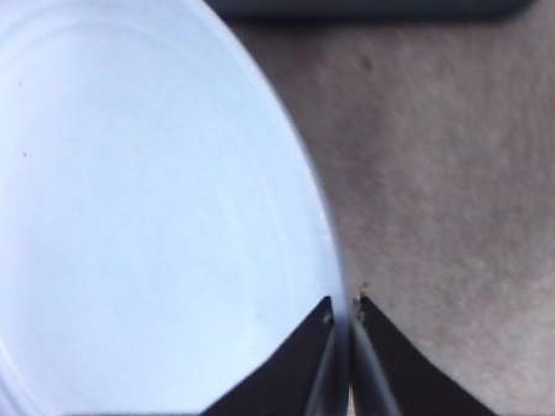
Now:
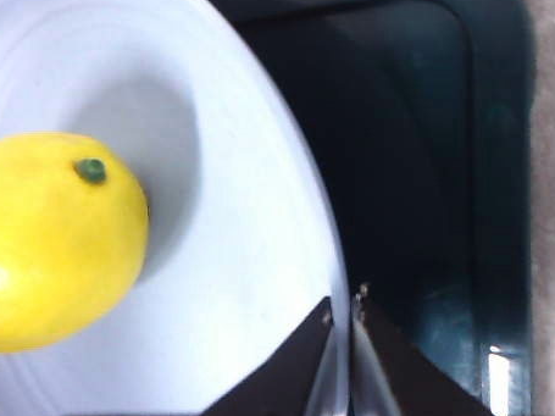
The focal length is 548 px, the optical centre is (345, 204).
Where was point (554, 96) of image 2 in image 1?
out of view
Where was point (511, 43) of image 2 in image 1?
out of view
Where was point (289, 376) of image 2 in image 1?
on the gripper
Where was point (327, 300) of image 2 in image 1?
on the gripper
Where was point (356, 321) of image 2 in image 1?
on the gripper
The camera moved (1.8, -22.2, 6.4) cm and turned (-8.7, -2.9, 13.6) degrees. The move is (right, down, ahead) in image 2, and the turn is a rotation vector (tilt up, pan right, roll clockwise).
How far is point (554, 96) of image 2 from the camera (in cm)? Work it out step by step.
Match in image 1: out of view, so can't triangulate
Estimated depth: about 12.5 cm
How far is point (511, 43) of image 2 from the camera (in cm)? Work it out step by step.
Match in image 1: out of view, so can't triangulate
Estimated depth: about 12.0 cm
